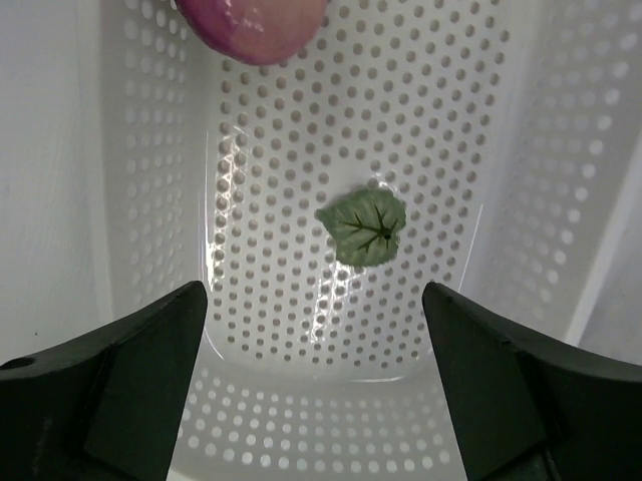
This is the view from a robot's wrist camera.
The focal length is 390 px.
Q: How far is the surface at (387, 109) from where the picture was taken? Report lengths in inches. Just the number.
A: 9.4
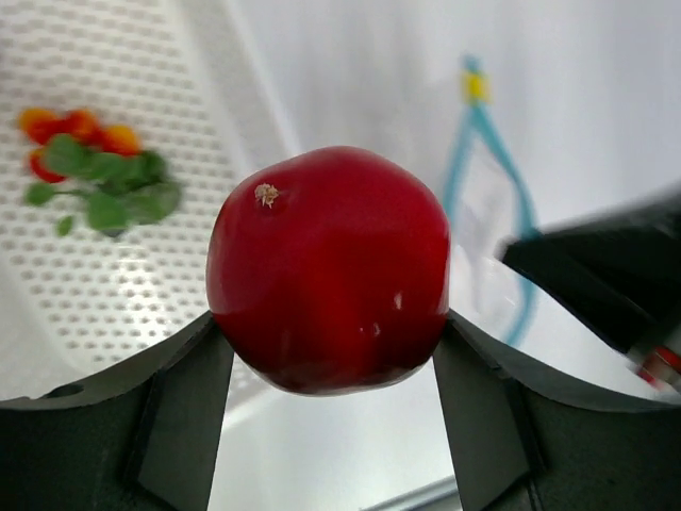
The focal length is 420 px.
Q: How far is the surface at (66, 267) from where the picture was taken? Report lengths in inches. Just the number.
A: 12.0
